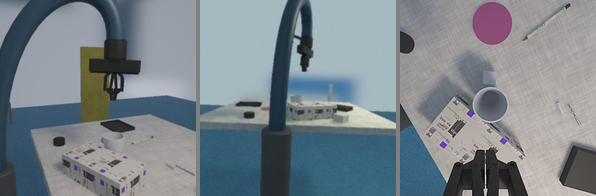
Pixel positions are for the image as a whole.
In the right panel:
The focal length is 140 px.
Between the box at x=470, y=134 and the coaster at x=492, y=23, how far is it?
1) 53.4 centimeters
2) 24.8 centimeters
2)
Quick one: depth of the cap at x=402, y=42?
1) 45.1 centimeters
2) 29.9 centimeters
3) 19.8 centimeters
2)
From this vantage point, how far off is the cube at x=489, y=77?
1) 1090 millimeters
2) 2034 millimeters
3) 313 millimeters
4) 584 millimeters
3)
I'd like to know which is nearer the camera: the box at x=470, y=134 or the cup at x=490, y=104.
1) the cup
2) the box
2)
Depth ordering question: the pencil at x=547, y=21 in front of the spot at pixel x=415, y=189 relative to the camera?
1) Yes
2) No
1)
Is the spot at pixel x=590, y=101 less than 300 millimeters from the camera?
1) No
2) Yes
1)
